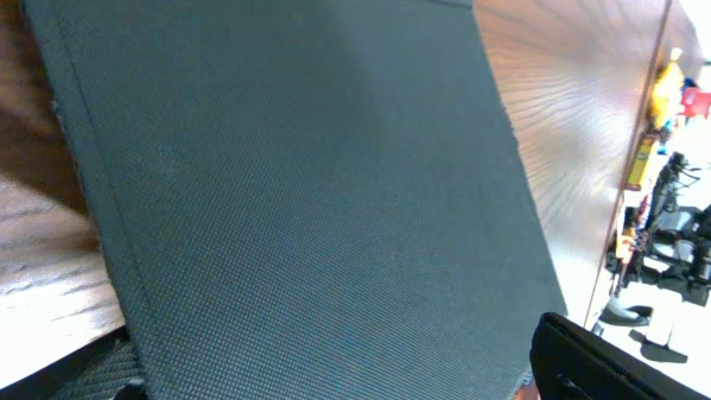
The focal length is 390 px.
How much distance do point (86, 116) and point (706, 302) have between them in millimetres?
1632

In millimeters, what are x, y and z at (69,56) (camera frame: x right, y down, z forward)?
(-65, -33, 85)

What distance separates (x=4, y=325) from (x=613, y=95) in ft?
2.185

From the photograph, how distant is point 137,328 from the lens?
0.261 feet

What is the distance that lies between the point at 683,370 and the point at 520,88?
150.6 centimetres

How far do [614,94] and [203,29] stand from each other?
61.5 cm

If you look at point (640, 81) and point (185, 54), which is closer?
point (185, 54)

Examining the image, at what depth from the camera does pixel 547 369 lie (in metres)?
0.088

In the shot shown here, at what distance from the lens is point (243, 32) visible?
0.383ft

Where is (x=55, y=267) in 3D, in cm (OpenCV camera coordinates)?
(-8.1, 1.8, 10.2)

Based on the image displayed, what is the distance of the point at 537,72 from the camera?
31.9 centimetres

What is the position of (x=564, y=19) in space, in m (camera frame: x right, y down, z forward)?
(0.183, -0.158, 0.334)

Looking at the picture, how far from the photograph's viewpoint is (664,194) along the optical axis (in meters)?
1.224

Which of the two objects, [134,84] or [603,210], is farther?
[603,210]

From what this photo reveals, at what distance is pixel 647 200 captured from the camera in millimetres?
1048

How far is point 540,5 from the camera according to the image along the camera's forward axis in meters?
0.291

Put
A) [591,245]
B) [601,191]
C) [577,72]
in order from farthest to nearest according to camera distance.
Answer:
[591,245]
[601,191]
[577,72]

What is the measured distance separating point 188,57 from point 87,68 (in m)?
0.025

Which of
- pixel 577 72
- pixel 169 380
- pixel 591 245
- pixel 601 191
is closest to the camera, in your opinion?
pixel 169 380

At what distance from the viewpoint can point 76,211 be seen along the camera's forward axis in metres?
0.103

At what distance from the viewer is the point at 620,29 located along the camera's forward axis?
48.3 centimetres

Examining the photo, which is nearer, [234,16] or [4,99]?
[4,99]

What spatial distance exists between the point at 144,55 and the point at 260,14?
0.041 m
